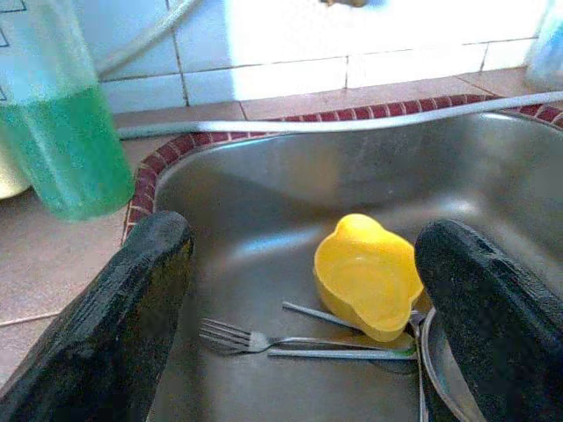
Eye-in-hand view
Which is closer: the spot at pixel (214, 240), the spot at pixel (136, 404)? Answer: The spot at pixel (136, 404).
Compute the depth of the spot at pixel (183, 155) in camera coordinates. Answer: 0.32 m.
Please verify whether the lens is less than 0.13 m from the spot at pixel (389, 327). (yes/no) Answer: No.
